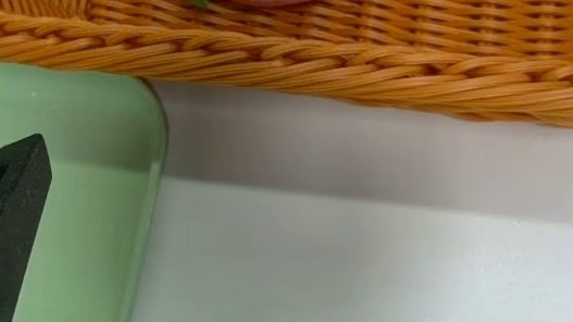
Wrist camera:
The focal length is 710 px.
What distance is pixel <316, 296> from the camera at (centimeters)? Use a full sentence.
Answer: From the lens, pixel <316, 296> is about 27.4 centimeters away.
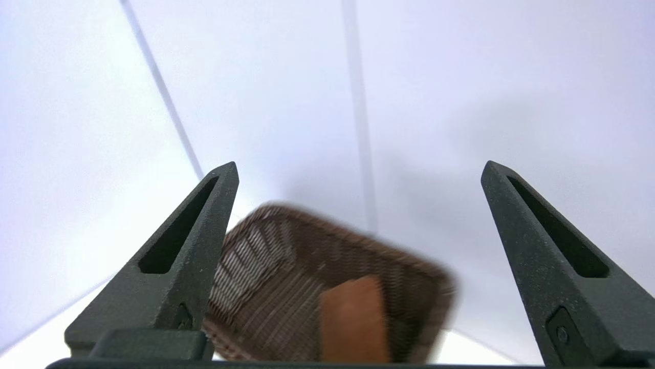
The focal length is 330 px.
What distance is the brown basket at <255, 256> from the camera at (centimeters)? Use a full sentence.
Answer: From the lens, the brown basket at <255, 256> is about 50.2 centimeters away.
